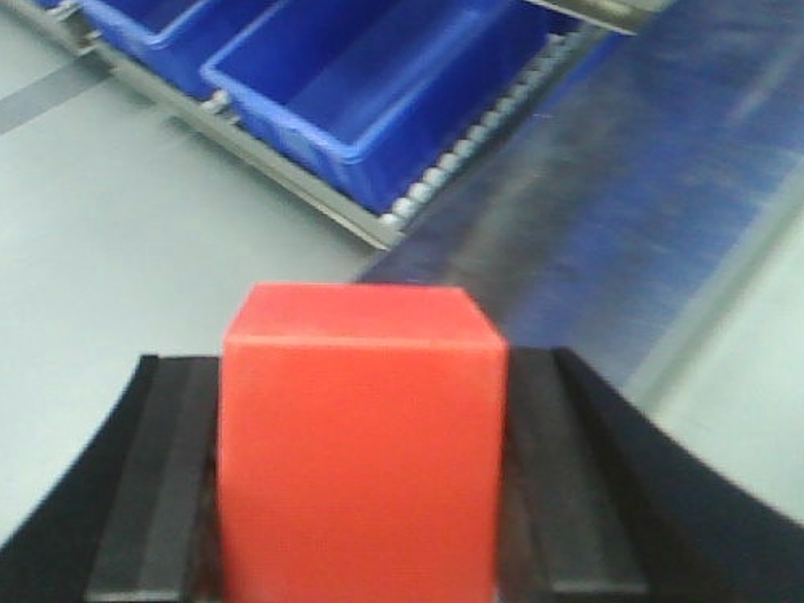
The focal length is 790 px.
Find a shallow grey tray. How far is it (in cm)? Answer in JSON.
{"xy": [788, 314], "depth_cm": 37.1}
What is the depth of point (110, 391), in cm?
125.8
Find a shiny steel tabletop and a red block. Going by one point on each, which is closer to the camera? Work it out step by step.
Shiny steel tabletop: at (644, 184), depth: about 42.4 cm
Red block: at (364, 451), depth: about 9.6 cm
Depths: 9.6 < 42.4
Closer to the camera: red block
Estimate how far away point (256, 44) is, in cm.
122.8
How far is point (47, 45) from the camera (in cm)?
198.4
